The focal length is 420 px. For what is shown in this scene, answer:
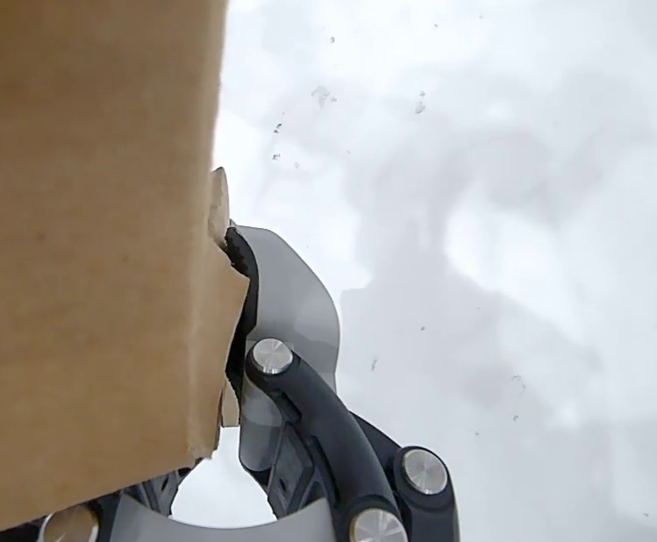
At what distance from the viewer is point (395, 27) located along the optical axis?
0.834 ft

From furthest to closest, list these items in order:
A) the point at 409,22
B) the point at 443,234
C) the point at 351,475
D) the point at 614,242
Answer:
the point at 409,22
the point at 443,234
the point at 614,242
the point at 351,475

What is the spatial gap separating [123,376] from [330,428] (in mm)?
40

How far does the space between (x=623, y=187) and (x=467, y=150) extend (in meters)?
0.067

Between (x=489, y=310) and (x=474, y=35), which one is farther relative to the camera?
(x=474, y=35)

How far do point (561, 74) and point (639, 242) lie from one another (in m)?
0.085

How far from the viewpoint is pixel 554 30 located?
21.5cm

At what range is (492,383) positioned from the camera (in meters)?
0.205

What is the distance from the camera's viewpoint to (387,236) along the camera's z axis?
237mm

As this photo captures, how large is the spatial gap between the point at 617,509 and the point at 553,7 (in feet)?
0.733

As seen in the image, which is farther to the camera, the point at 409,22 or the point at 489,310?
the point at 409,22

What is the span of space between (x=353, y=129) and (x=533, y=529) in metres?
0.214

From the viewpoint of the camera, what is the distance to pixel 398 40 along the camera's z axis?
252 mm

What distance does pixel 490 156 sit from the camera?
0.722 feet

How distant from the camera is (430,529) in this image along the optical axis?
73 millimetres

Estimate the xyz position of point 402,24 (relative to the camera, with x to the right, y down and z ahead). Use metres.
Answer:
(0.042, -0.146, 0.253)

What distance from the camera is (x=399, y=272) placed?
0.231 metres

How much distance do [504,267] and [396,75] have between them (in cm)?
12.5

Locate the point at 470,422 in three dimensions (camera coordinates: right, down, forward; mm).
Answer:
(61, 69, 206)

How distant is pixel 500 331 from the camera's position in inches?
8.15

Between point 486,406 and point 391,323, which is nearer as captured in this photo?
point 486,406

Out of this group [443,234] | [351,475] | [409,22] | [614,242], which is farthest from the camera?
[409,22]

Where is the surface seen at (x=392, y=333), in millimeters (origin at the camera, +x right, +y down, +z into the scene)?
(29, 33, 228)
